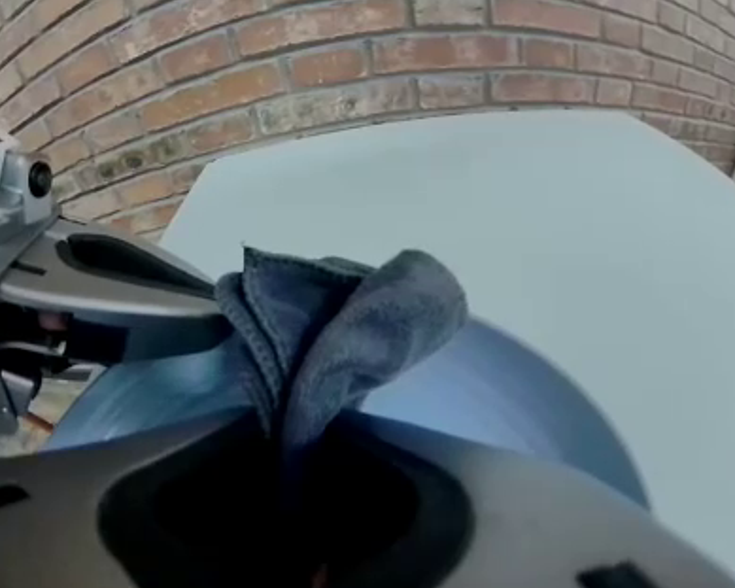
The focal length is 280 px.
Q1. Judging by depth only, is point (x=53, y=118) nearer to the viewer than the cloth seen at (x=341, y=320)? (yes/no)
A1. no

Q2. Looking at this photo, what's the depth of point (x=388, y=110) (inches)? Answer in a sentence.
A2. Along the camera's viewing axis, point (x=388, y=110) is 15.4in out.

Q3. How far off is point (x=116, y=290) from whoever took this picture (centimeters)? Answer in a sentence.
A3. Point (x=116, y=290) appears at a camera distance of 8.2cm.

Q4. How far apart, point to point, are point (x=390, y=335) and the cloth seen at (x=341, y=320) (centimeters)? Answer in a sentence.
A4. A straight line from point (x=390, y=335) to the cloth seen at (x=341, y=320) would be 1.9cm long.

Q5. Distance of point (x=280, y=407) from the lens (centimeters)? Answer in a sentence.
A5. Seen from the camera, point (x=280, y=407) lies at a depth of 9.2cm.

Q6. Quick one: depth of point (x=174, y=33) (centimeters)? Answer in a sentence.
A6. Along the camera's viewing axis, point (x=174, y=33) is 23.3cm out.

